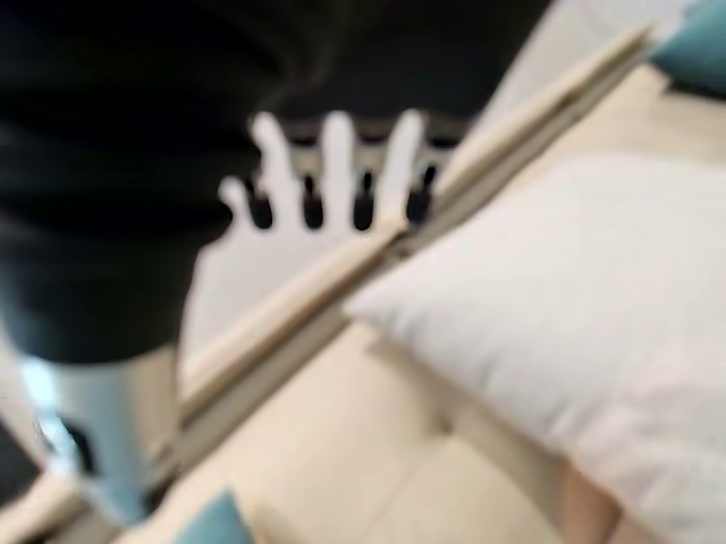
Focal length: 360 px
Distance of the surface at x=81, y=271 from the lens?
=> approximately 2.4 inches
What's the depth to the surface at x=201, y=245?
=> approximately 2.6 inches
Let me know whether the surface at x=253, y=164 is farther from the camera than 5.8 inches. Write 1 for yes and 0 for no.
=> 0
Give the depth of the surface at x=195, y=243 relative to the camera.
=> approximately 2.6 inches
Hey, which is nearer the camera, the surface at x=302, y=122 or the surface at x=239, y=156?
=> the surface at x=239, y=156
